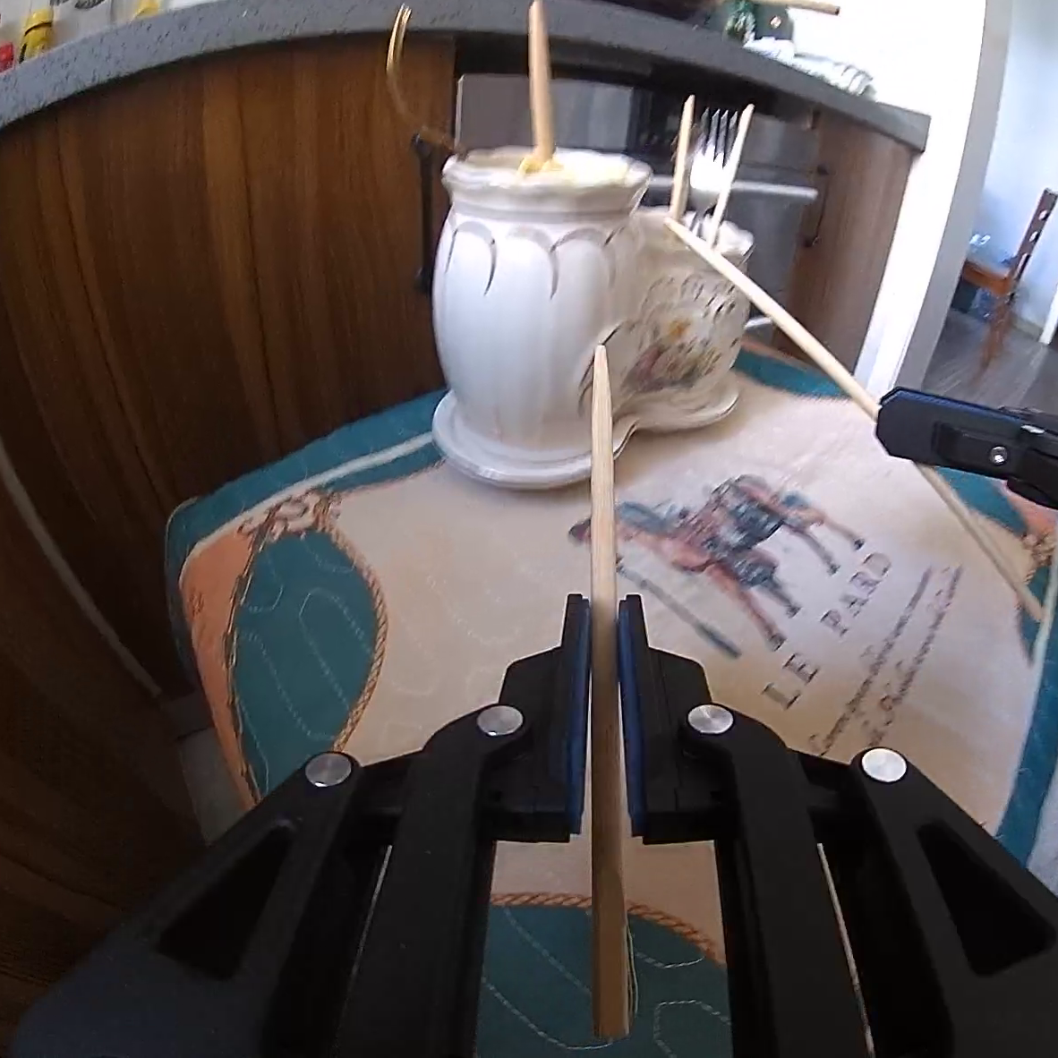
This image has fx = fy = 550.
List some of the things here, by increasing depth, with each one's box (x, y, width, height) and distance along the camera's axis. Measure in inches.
1. white ceramic utensil holder: [433, 149, 314, 339]; 7.6 in
2. silver fork: [689, 109, 50, 125]; 11.4 in

